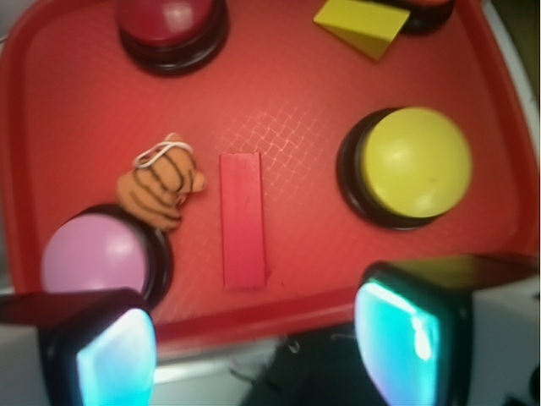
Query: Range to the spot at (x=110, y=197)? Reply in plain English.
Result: The spot at (x=110, y=197) lies at roughly 215 mm from the camera.
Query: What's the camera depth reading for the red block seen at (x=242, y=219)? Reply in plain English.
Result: The red block seen at (x=242, y=219) is at a depth of 197 mm.
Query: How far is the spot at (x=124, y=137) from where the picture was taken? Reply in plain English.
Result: From the viewpoint of this photo, the spot at (x=124, y=137) is 219 mm away.
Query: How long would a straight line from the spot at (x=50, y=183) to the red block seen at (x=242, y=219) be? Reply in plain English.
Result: The real-world distance between the spot at (x=50, y=183) and the red block seen at (x=242, y=219) is approximately 162 mm.
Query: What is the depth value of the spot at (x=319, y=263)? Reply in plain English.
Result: Measured from the camera, the spot at (x=319, y=263) is 208 mm away.
